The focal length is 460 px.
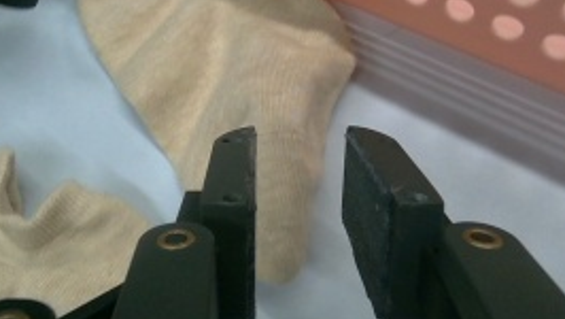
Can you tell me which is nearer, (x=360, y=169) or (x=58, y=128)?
(x=360, y=169)

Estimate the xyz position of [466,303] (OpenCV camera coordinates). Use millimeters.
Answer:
(24, 19, 63)

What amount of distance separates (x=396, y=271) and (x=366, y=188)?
0.02m

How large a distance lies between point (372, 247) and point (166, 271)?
0.04 metres

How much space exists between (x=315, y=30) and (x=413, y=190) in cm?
10.5

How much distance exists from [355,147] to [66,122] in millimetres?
134

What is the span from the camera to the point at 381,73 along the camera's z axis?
6.55 inches

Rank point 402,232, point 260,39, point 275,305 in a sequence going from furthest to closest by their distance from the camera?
1. point 260,39
2. point 275,305
3. point 402,232

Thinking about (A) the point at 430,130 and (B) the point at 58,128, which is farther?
(B) the point at 58,128

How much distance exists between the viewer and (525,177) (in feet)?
0.48

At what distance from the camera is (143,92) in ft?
0.55

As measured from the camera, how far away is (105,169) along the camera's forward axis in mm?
167

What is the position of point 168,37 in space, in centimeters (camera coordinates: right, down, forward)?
(-4.4, -4.8, 17.6)

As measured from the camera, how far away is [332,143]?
0.16m

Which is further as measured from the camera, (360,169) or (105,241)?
(105,241)

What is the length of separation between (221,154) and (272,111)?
60mm

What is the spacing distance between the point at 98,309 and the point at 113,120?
0.13 metres

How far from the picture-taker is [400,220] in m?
0.07

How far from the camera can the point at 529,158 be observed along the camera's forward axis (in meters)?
0.15

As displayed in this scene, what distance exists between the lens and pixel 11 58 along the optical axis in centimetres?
19.5

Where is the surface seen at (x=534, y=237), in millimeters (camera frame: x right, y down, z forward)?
(73, 23, 138)

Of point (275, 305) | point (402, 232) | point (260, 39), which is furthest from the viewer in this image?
point (260, 39)

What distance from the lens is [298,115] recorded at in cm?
14.4
